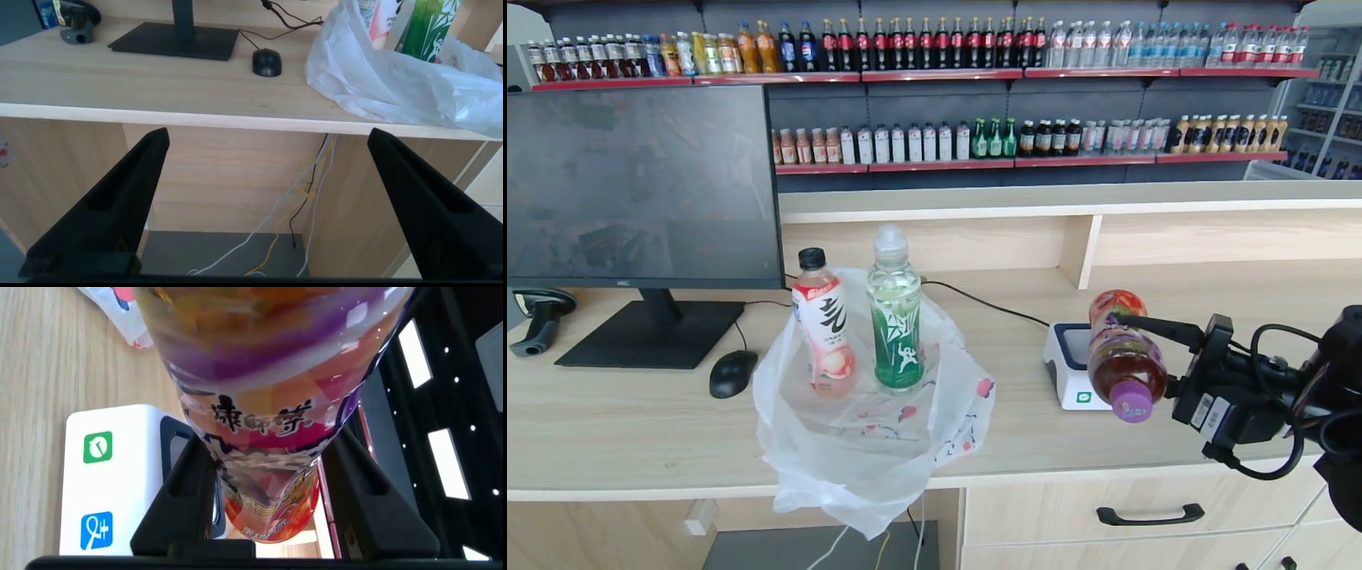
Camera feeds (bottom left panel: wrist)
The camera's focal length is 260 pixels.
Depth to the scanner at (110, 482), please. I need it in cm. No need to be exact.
about 15 centimetres
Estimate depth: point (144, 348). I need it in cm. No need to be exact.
about 28 centimetres
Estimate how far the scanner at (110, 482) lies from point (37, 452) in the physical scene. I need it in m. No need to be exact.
about 0.04 metres
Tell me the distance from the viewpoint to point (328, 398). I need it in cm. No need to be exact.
about 6 centimetres
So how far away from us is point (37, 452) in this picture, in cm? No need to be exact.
about 14 centimetres
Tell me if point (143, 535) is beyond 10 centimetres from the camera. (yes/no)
no
